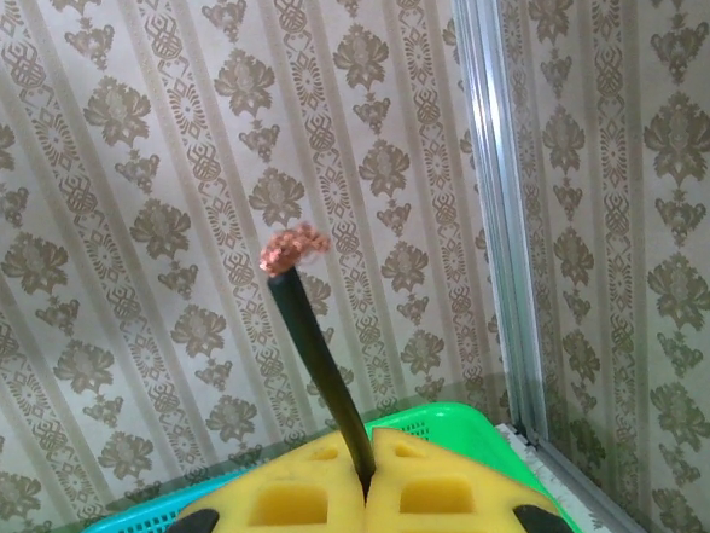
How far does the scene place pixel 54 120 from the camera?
0.500m

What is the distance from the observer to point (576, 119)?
48.1 centimetres

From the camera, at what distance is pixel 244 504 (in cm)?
6.5

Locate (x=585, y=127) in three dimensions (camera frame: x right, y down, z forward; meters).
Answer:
(0.231, -0.140, 0.472)

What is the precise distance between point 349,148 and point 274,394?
1.124 feet

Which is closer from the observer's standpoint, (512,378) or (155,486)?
(155,486)

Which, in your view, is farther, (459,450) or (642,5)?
(459,450)

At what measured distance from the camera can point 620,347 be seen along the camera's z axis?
0.514 metres

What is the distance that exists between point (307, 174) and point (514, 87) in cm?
27.0

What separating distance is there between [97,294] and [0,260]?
0.338ft

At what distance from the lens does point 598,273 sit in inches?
20.29

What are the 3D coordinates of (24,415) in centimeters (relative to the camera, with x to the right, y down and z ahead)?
(-40.2, 18.0, 56.6)

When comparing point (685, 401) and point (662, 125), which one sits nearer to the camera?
point (662, 125)

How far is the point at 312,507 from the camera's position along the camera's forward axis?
72 millimetres

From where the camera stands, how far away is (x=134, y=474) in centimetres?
62.0

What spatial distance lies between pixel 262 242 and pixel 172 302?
0.437 feet

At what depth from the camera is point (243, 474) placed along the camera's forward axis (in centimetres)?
62.6

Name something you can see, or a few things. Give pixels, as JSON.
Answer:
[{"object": "black cable", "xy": [320, 349]}]
